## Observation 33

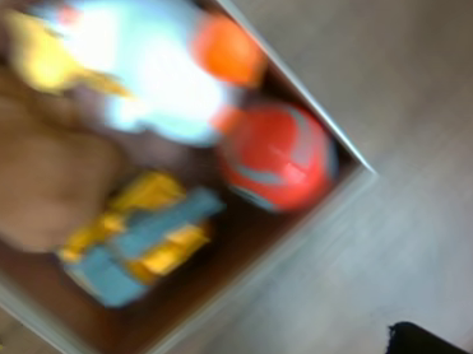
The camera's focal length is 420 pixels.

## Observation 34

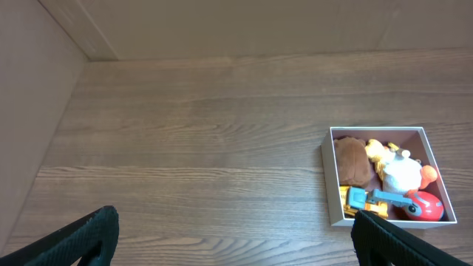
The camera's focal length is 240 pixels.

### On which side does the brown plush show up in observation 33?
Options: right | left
left

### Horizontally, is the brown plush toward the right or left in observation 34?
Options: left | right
right

